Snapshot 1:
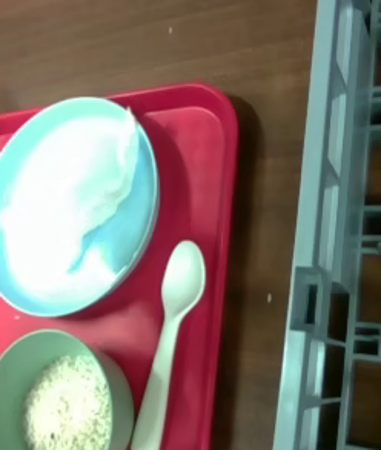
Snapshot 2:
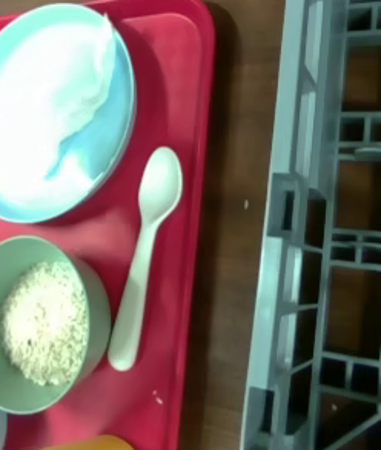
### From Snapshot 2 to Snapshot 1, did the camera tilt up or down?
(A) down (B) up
B

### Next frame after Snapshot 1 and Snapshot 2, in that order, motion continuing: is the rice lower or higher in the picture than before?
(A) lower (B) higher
B

